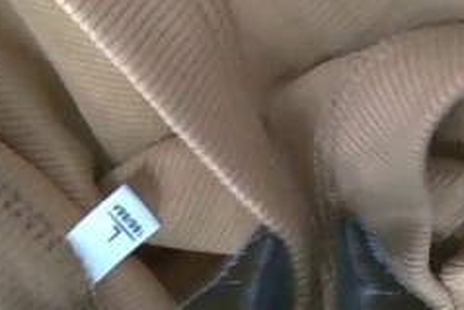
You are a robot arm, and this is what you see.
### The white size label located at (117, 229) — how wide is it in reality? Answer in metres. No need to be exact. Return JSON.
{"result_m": 0.01}

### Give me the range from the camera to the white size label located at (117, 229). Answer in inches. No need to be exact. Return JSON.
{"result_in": 6}

